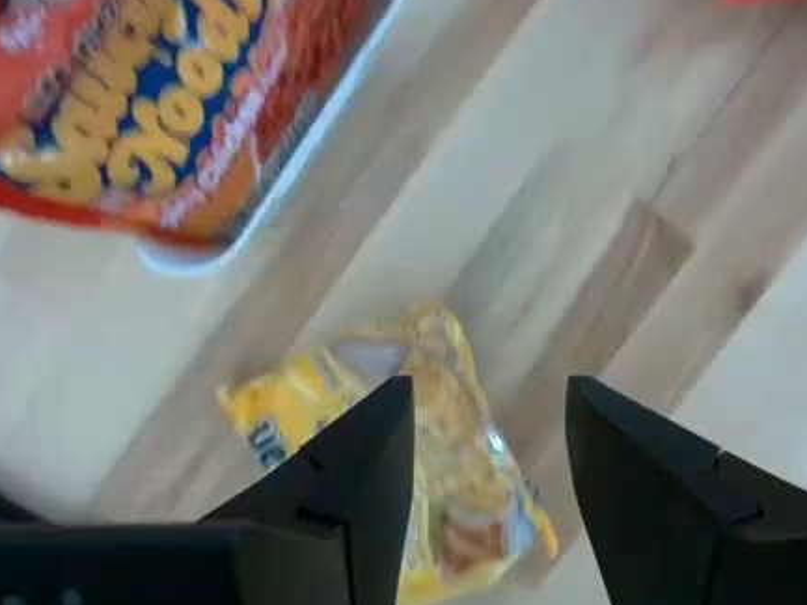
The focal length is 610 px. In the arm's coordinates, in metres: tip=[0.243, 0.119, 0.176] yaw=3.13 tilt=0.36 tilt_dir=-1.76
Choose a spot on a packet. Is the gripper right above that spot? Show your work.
Packet: at (479, 520)
Going straight down, the gripper lands at: (435, 346)
Offset right in the image ≈ 0.019 m
Offset up in the image ≈ -0.076 m
Image right, in the arm's axes = (cos(yaw), sin(yaw)) = (cos(3.13), sin(3.13)) = (-1.000, 0.012)
Image up, in the arm's axes = (-sin(yaw), cos(yaw)) = (-0.012, -1.000)
Move = offset right × image right + offset up × image up = 0.019 × (-1.000, 0.012) + (-0.076) × (-0.012, -1.000) = (-0.018, 0.076) m
Goal = tip + move = (0.243, 0.119) + (-0.018, 0.076) = (0.225, 0.195) m
Length of the move = √((-0.018)² + 0.076²) = 0.078 m
Lined up (within 0.02 m)? 0.078 ≥ 0.02, so no
